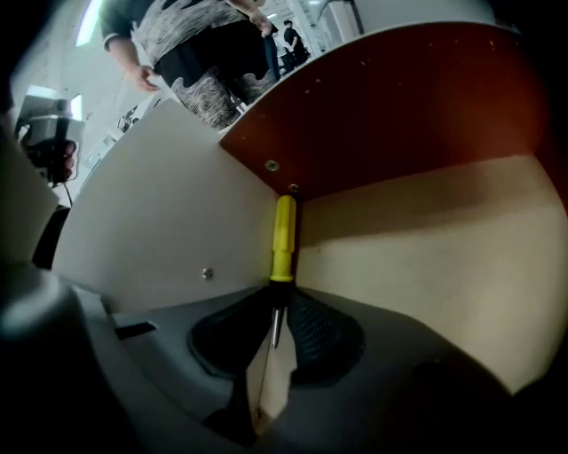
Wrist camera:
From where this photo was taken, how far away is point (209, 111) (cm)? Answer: The depth is 38.1 centimetres.
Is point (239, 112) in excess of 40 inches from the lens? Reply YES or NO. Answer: NO
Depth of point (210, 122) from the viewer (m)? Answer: I'd say 0.430 metres.
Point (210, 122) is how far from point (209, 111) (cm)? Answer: Looks like 5.3 centimetres.
